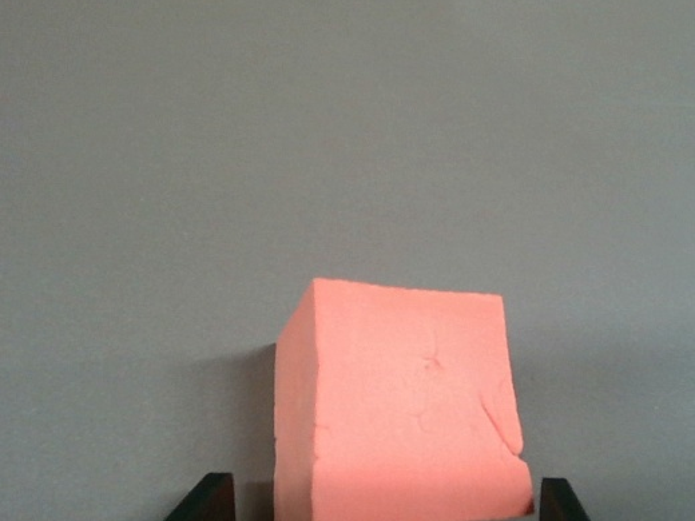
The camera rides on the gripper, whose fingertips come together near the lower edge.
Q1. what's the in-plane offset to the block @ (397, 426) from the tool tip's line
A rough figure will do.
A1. 0 centimetres right, 4 centimetres up

